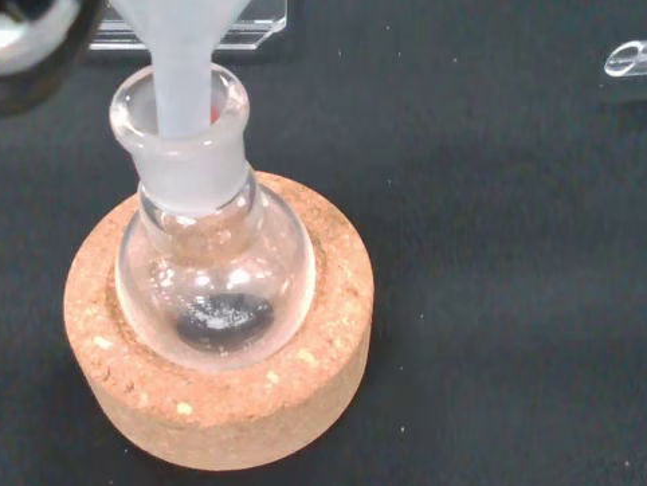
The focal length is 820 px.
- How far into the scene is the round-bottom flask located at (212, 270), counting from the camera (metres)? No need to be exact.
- 0.20 m
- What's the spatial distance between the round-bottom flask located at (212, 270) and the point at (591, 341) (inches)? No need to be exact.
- 4 in
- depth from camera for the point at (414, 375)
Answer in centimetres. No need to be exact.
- 23 cm
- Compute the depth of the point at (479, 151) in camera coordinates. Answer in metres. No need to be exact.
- 0.28 m
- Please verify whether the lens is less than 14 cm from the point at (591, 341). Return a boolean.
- false
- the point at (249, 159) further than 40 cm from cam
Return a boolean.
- false
